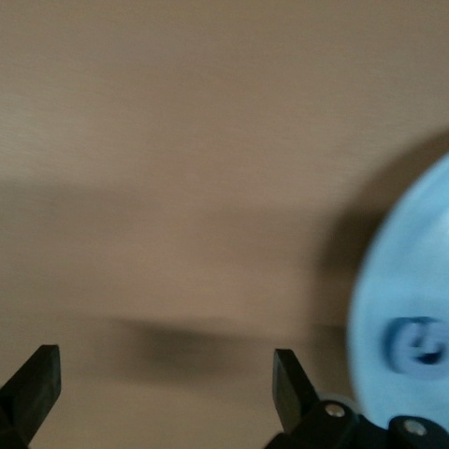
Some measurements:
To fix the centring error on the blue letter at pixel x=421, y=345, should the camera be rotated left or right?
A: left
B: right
B

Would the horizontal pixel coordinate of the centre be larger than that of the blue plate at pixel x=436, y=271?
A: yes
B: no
B

